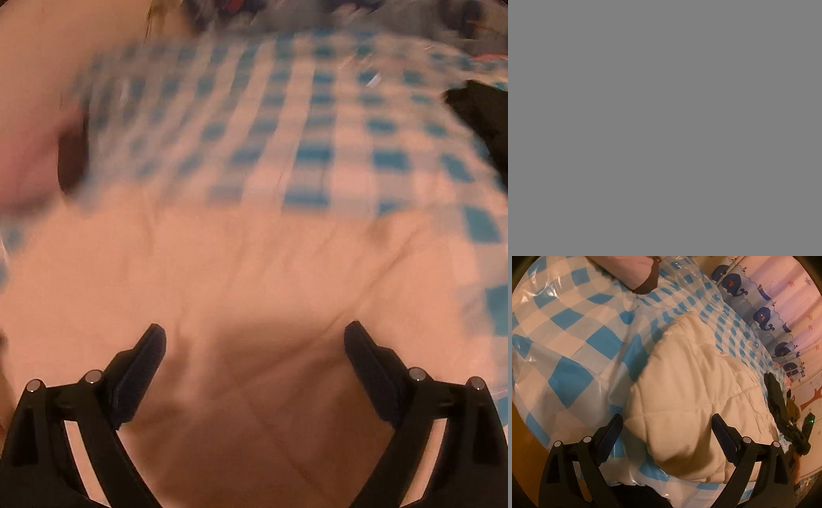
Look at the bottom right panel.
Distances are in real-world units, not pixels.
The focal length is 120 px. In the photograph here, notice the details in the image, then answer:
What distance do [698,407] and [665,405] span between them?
0.035 meters

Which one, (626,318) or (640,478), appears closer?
(640,478)

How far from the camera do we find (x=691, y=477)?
9.3 centimetres

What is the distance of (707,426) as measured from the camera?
10.9cm

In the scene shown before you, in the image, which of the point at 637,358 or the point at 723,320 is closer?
the point at 637,358

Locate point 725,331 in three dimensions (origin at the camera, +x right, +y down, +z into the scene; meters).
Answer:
(0.341, -0.299, 0.588)

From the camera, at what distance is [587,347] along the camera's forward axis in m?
0.151

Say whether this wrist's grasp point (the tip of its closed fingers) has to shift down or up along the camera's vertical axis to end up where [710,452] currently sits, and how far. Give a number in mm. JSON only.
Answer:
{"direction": "down", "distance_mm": 33}

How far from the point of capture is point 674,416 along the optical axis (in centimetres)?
10.2

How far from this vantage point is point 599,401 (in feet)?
0.427

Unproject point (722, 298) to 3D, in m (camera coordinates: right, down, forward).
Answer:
(0.418, -0.627, 0.656)

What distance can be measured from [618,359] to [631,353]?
2.7cm

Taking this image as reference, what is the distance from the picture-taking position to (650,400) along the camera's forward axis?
0.100 m

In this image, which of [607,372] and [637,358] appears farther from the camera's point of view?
[637,358]

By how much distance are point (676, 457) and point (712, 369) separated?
10.7 cm

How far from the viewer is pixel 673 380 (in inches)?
4.42

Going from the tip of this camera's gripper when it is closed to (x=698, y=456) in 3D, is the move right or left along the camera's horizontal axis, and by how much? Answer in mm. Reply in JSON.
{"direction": "right", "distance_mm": 33}

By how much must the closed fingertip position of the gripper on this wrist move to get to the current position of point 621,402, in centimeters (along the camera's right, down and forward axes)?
(-6.0, -0.8, 2.0)

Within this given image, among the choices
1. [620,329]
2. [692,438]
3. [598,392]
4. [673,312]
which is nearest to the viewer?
[692,438]

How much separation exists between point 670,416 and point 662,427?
0.011 m

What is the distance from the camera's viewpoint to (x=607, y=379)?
6.07 inches

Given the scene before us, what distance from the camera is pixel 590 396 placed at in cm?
12.7

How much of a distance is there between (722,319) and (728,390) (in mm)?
688

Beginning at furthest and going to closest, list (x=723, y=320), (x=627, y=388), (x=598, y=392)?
(x=723, y=320) → (x=627, y=388) → (x=598, y=392)

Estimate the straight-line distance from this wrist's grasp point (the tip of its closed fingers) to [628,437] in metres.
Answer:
0.056

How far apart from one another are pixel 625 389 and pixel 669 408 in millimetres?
87

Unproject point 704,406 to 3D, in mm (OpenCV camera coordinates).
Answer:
(39, 24, 116)
